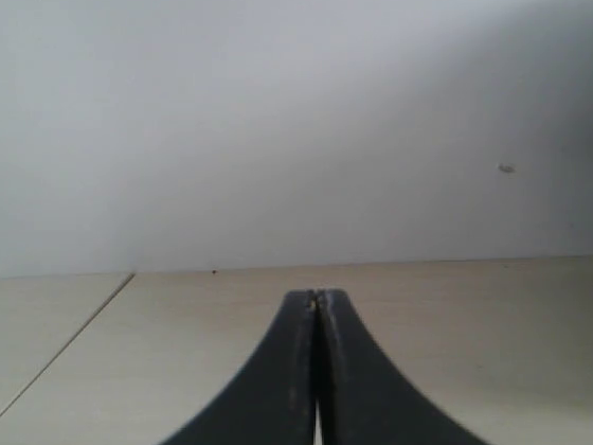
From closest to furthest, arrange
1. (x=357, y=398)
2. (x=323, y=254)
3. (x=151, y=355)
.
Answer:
(x=357, y=398), (x=151, y=355), (x=323, y=254)

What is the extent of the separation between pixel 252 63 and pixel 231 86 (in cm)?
4.0

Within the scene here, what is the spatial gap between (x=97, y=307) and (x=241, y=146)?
28.0 cm

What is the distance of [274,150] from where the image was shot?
67.2 centimetres

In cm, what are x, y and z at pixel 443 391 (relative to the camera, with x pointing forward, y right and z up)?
(46.7, 12.9, -14.7)

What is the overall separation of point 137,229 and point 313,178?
0.267 meters

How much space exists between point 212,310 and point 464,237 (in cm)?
33.9

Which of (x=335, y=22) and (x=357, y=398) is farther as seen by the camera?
(x=335, y=22)

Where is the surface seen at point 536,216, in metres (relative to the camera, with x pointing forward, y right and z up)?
(0.662, 0.306, 0.008)

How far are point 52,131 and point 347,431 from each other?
2.393 ft

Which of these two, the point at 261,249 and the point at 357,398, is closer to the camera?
the point at 357,398

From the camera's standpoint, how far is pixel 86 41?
643mm

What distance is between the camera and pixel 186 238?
746mm

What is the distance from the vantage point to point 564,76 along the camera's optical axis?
586 mm

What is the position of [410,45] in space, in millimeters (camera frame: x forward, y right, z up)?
(593, 132, 206)

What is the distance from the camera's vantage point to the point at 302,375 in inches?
3.26

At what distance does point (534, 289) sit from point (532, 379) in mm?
171

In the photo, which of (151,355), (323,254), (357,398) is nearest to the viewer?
(357,398)

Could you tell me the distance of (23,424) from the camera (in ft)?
1.622

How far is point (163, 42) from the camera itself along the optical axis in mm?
630

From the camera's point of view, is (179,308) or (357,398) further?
(179,308)

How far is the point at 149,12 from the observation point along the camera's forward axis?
0.616 m

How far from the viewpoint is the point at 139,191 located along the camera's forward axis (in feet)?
2.373
